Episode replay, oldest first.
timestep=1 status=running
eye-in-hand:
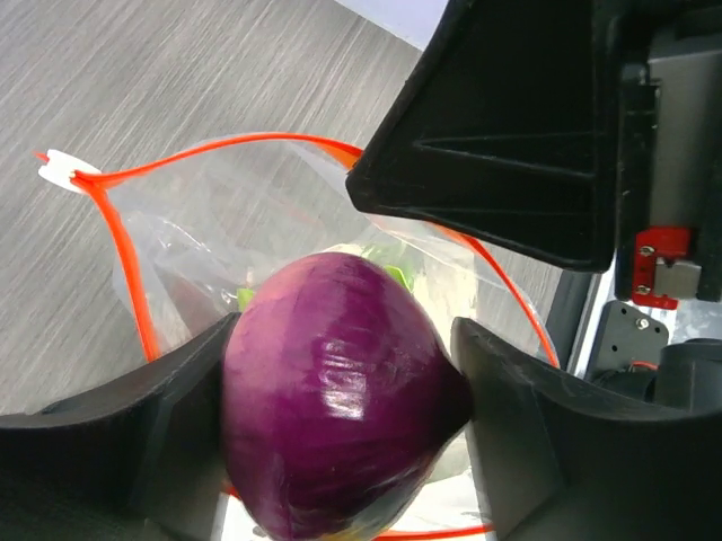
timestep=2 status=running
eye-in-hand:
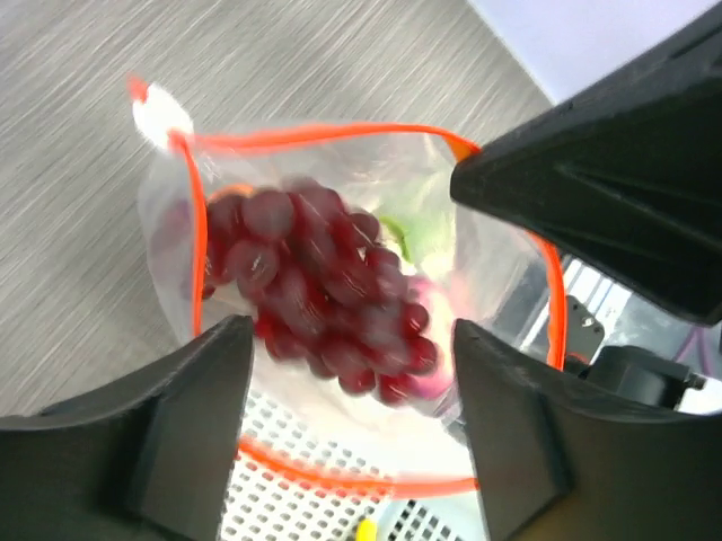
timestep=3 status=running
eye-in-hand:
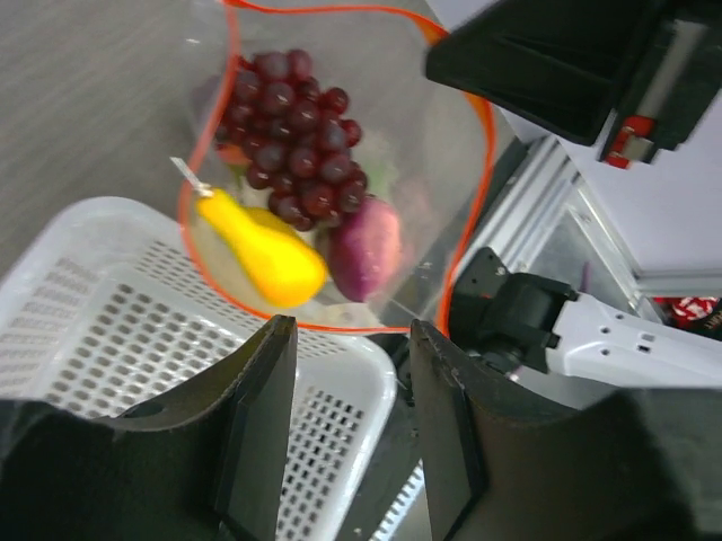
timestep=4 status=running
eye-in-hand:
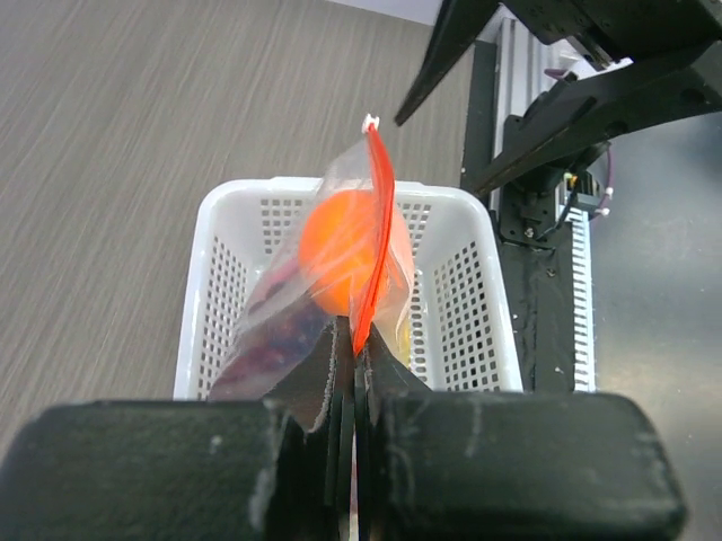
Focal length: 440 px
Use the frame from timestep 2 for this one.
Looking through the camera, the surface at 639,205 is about 10.8 cm away.
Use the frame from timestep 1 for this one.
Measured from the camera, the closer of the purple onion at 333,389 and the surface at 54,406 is the surface at 54,406.
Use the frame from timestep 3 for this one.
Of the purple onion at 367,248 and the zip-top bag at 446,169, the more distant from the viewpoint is the zip-top bag.
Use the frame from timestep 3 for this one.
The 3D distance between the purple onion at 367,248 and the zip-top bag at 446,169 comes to 25.9 cm.
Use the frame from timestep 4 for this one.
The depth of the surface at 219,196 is 38.6 cm.
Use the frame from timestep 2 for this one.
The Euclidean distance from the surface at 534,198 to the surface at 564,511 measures 8.3 cm.
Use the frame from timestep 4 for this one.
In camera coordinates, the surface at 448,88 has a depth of 62.6 cm.
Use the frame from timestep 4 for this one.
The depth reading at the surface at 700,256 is 55.7 cm.
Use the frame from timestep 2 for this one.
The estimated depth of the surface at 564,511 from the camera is 7.2 cm.
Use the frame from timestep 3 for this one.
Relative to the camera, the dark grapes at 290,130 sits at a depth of 29.8 cm.
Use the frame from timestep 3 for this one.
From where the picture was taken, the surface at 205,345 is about 38.5 cm away.
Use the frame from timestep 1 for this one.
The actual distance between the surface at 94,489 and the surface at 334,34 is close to 47.3 cm.
